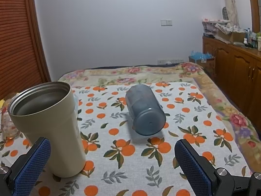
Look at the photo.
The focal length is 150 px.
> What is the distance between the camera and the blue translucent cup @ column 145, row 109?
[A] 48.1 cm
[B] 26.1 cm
[B] 26.1 cm
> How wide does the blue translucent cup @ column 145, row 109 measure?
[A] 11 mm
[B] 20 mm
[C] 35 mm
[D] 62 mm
[D] 62 mm
